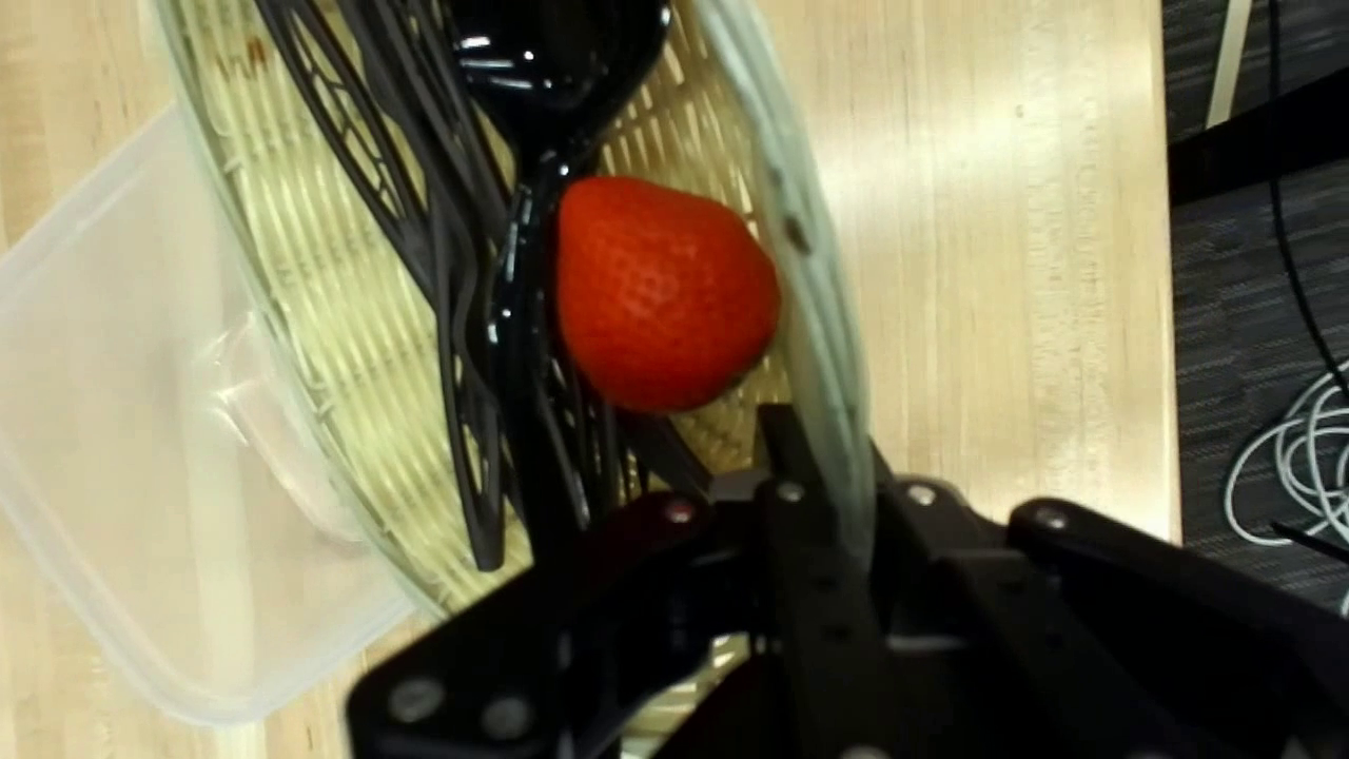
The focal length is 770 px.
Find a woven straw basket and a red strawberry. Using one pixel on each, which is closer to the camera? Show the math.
Woven straw basket: pixel (317, 285), depth ≈ 21.2 cm
Red strawberry: pixel (664, 295), depth ≈ 15.0 cm
Depths: 15.0 < 21.2
Answer: red strawberry
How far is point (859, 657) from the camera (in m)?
0.083
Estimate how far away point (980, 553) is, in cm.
10.3
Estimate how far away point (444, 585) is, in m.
0.210
